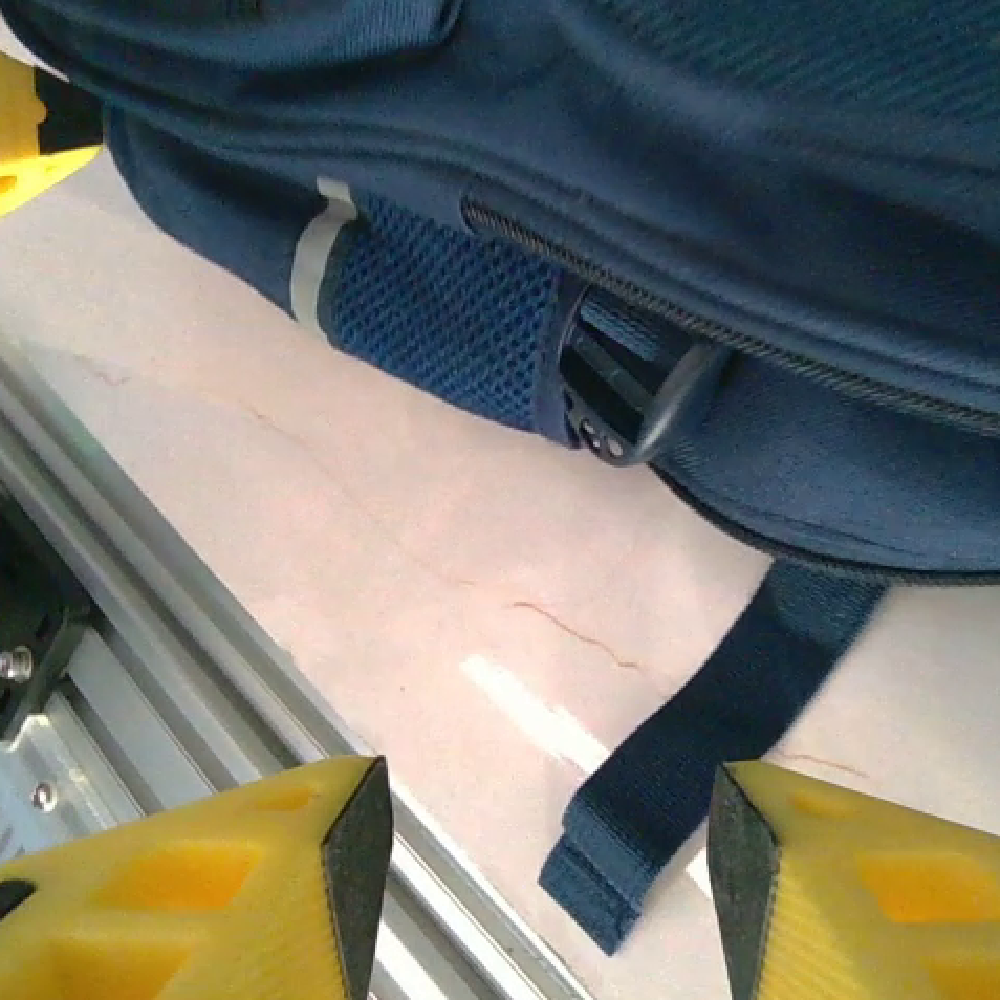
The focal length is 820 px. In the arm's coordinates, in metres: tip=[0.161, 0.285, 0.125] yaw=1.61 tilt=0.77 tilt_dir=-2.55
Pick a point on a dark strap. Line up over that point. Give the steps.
Dark strap: at (711, 734)
Going straight down, the gripper lands at: (761, 722)
Error right in the picture ≈ -0.010 m
Error up in the picture ≈ -0.004 m
Picture right, in the arm's axes = (cos(yaw), sin(yaw)) = (cos(1.61), sin(1.61)) = (-0.039, 0.999)
Picture up, in the arm's axes = (-sin(yaw), cos(yaw)) = (-0.999, -0.039)
Move = error right * picture right + error up * picture up = -0.010 * (-0.039, 0.999) + (-0.004) * (-0.999, -0.039) = (0.004, -0.010) m
New position = tip + move = (0.161, 0.285) + (0.004, -0.010) = (0.165, 0.275) m
Distance to move = sqrt(0.004^2 + (-0.010)^2) = 0.011 m
Lined up to begin with (within 0.02 m)? 0.011 < 0.02, so yes
